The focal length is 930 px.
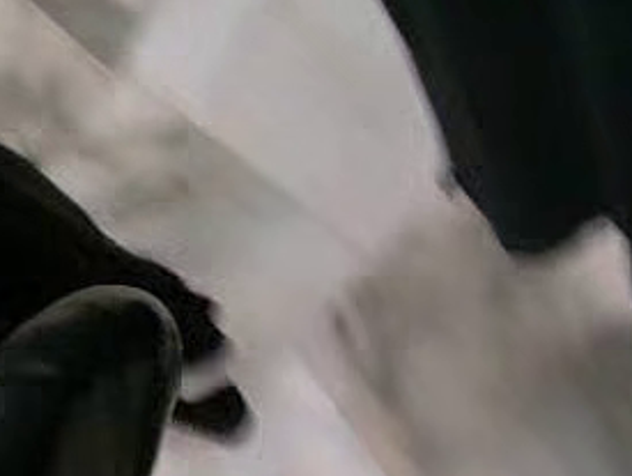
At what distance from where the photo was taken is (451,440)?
27.56 inches

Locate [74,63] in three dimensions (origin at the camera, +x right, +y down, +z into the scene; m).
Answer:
(-0.249, -0.180, 0.980)

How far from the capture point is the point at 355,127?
2.798 feet

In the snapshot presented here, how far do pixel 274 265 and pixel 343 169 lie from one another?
0.108 meters

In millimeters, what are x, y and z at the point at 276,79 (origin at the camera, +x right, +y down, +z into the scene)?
(-36, -151, 899)

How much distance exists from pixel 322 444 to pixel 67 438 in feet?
2.227

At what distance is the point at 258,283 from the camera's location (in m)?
0.816

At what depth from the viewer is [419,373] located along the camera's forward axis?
0.734 meters

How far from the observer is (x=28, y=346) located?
0.076m

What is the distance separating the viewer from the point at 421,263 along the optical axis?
2.555 feet

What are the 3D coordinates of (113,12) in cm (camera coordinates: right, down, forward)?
(-21.0, -23.5, 99.2)

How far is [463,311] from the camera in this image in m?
0.748

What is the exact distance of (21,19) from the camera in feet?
3.386

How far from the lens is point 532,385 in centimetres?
70.2
